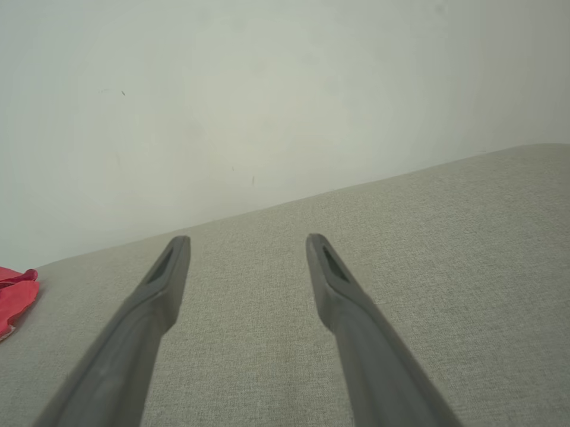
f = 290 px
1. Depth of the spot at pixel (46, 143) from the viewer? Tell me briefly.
I'd say 59.4 cm.
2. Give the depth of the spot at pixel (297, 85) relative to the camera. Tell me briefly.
Roughly 54.0 cm from the viewpoint.
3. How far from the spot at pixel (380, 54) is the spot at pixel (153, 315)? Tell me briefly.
~56.5 cm
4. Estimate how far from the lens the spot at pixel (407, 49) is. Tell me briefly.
Its depth is about 51.2 cm.
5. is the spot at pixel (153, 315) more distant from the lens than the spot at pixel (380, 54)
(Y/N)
N
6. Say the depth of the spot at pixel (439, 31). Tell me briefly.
50.1 cm.
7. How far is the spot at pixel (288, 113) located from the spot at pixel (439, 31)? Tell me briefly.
Roughly 27.0 cm.
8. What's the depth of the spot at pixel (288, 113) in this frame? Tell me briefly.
Depth: 55.9 cm.
